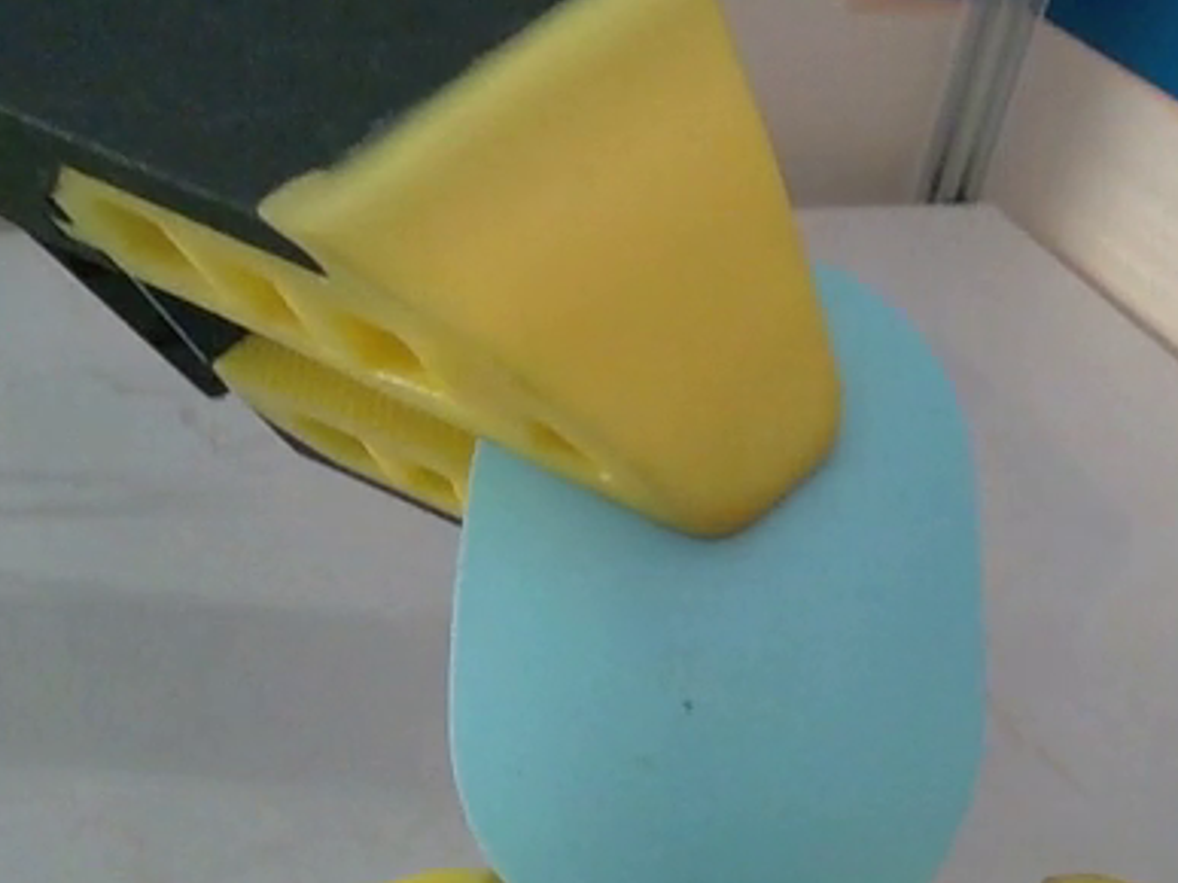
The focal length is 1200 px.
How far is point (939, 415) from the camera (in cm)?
9.5
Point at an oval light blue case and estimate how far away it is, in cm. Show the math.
Position in the image: (716, 744)
Edge pixels: (455, 631), (981, 631)
Apparent size = 981 - 455 = 526 px
True size: about 4.0 cm
Depth = focal length * true size / apparent size = 1200 * 4.0 / 526 = 9.1 cm
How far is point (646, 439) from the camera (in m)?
0.080
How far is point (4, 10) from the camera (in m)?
0.083
